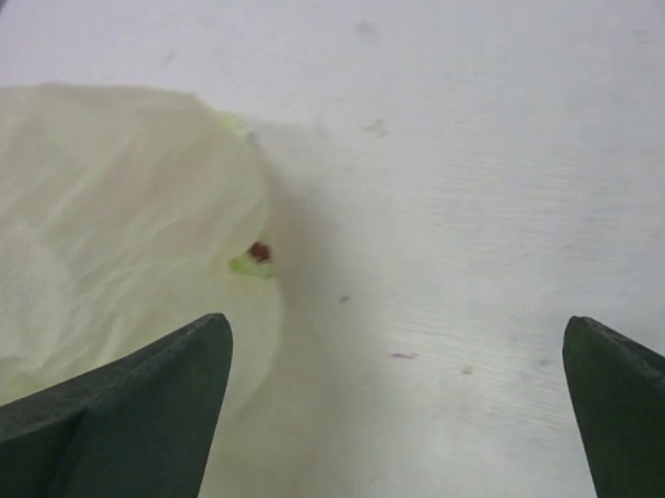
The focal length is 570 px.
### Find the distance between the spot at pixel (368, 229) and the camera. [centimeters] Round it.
38

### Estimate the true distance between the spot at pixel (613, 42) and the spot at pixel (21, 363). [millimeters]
368

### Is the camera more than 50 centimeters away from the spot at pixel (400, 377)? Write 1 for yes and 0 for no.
0

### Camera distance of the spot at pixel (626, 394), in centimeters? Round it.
10

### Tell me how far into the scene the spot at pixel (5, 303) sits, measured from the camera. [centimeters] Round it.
22

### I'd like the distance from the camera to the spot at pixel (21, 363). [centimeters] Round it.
21

